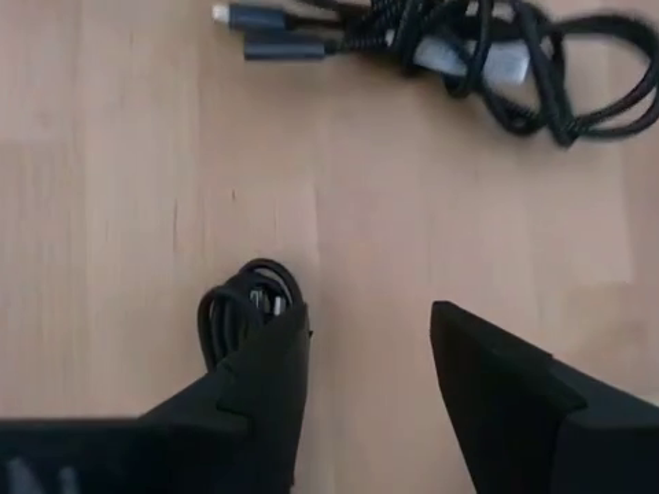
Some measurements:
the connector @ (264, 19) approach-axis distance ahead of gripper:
10.9 cm
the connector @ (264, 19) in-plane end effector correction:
3.6 cm left, 7.9 cm up
